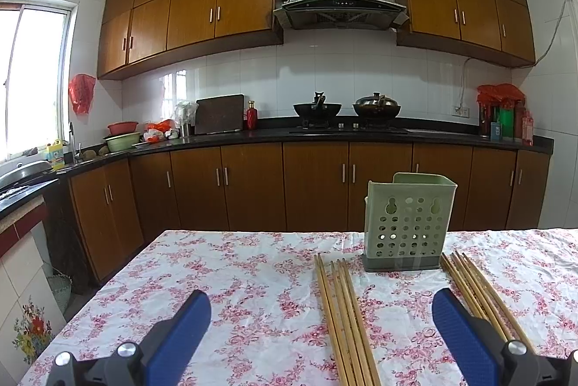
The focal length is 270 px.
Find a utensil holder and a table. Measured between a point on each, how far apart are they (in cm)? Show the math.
Utensil holder: at (404, 226), depth ~ 38.0 cm
Table: at (246, 256), depth ~ 45.0 cm
Difference across the image ~ 25.8 cm
Depth difference = 45.0 - 38.0 = 7.0 cm
Total distance = sqrt(difference across the image**2 + depth difference**2) = sqrt(25.8**2 + 7.0**2) = 26.7 cm
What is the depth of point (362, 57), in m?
1.76
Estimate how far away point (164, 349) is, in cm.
6.8
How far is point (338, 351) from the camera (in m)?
0.26
